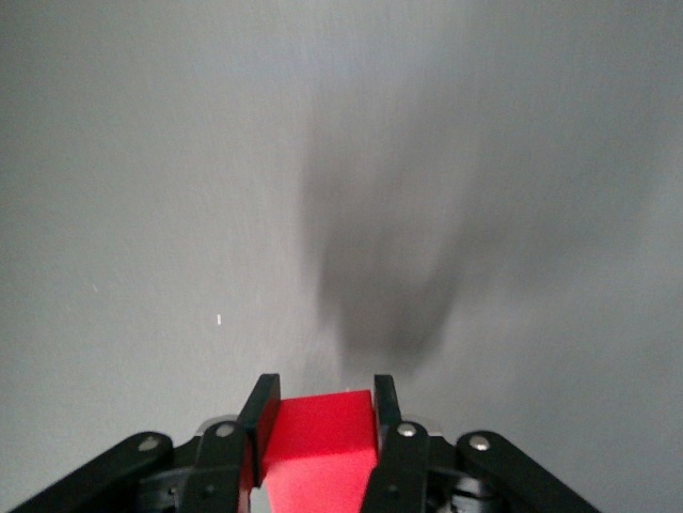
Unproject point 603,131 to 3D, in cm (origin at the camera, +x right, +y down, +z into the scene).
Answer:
(10.1, -4.9, 15.9)

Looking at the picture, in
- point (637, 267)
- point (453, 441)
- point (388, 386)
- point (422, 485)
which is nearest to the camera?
point (422, 485)

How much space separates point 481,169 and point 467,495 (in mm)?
117

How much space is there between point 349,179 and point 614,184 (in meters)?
0.106

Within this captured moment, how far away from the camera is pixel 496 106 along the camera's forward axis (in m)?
0.160

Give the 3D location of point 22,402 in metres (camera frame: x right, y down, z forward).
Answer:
(-0.169, 0.076, 0.216)

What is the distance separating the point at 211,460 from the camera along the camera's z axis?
10.3 cm

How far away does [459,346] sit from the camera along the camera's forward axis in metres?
0.186

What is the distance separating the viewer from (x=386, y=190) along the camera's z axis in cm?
17.2

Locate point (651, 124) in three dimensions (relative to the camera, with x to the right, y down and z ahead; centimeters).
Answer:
(11.8, -5.1, 15.7)

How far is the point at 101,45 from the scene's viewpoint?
0.168 metres

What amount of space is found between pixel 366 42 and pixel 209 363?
159mm

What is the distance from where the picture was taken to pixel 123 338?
0.659ft

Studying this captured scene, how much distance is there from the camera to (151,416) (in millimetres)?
210

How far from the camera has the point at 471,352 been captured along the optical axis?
186 mm

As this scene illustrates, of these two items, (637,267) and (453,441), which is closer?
(637,267)

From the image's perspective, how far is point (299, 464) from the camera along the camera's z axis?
0.398ft

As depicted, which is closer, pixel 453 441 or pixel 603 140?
pixel 603 140

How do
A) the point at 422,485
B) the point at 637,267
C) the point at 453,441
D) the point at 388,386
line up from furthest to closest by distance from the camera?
the point at 453,441
the point at 637,267
the point at 388,386
the point at 422,485

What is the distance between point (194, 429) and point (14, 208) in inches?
5.33

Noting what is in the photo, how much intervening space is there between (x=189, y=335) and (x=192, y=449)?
86 mm

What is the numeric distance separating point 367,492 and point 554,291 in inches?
5.03

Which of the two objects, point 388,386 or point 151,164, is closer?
point 388,386
